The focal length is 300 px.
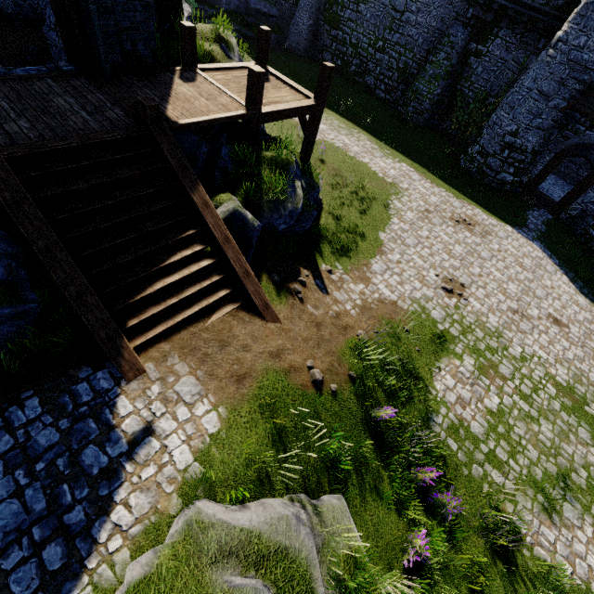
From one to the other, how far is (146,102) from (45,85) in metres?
2.70

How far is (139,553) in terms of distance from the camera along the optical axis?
4.07 meters

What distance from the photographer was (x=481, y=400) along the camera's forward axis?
916cm

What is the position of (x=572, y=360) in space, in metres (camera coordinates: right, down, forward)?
(10.32, 2.38, 11.14)

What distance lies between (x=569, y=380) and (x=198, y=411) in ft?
41.3

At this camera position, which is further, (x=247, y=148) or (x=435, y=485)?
(x=247, y=148)

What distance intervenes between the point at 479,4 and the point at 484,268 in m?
18.6

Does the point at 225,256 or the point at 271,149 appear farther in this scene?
the point at 271,149

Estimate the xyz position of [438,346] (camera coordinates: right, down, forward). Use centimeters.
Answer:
(481, 169, 1010)

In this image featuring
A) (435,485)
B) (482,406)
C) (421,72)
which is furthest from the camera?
(421,72)

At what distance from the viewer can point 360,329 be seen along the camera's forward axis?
30.4 ft

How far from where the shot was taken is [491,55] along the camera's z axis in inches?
781

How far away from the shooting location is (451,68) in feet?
69.0

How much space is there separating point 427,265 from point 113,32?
12369mm

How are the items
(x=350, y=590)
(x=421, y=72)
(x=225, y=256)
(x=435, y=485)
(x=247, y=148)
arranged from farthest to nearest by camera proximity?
(x=421, y=72)
(x=247, y=148)
(x=435, y=485)
(x=225, y=256)
(x=350, y=590)

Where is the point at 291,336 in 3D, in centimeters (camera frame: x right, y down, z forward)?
(-12, 96, 723)

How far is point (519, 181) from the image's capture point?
19.4 m

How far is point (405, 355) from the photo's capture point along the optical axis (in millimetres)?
9523

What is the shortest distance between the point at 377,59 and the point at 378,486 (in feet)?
99.1

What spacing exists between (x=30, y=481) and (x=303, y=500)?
4.20m

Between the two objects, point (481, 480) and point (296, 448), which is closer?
point (296, 448)

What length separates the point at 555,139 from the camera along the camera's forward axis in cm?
1747

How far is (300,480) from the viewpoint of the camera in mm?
5672
